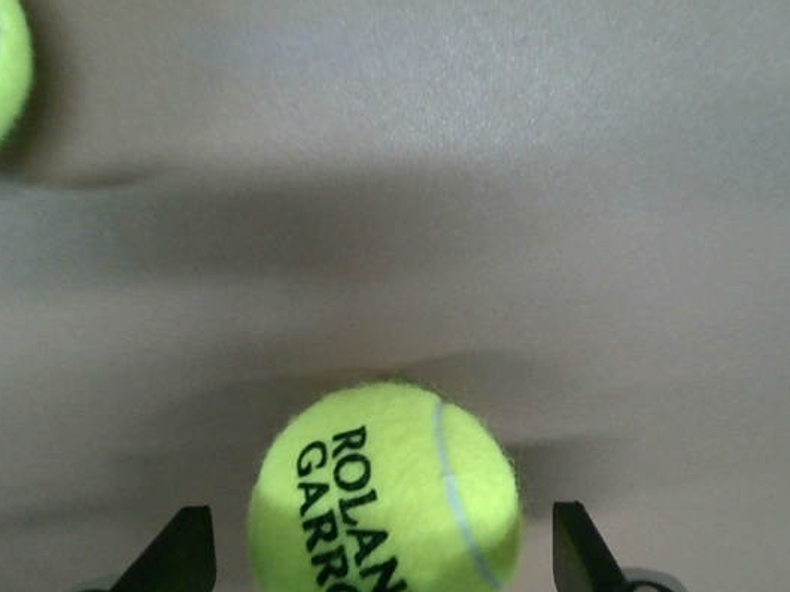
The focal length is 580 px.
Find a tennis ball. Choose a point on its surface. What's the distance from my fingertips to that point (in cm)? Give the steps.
Where the fingertips would meet: pixel (384, 519), depth ≈ 16.4 cm
Tennis ball: pixel (383, 530), depth ≈ 11.8 cm
Ahead = object depth - fingertip depth = 11.8 - 16.4 = -4.6 cm
Right of the fingertips ≈ 0.3 cm
Down from the fingertips ≈ -1.4 cm
Total distance = √(ahead² + right² + down²) = √((-4.6)² + 0.3² + (-1.4)²) = 4.8 cm
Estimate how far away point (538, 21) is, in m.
0.14
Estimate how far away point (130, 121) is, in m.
0.14
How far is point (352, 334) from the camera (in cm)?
16.1
